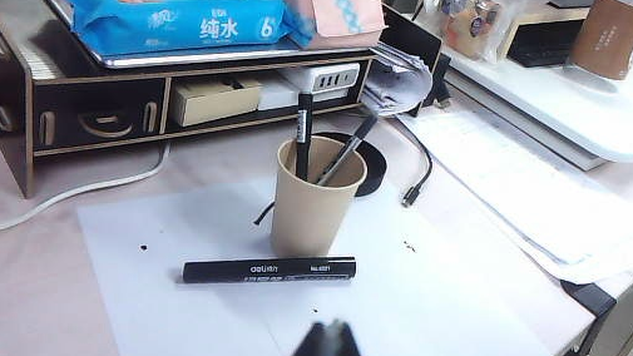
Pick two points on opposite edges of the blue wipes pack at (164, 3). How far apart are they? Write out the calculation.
Real span ≈ 18.7 cm
Edges: (69, 3), (283, 3)
Apparent span = 283 − 69 = 214 px
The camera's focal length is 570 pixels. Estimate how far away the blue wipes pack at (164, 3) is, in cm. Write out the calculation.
Distance = focal length × real span ÷ apparent span = 570 × 18.7 ÷ 214 = 49.8 cm
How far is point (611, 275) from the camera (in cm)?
59.7
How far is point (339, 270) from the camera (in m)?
0.477
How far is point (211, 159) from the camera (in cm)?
57.9
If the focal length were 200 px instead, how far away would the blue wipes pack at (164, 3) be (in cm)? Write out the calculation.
Distance = focal length × real span ÷ apparent span = 200 × 18.7 ÷ 214 = 17.5 cm
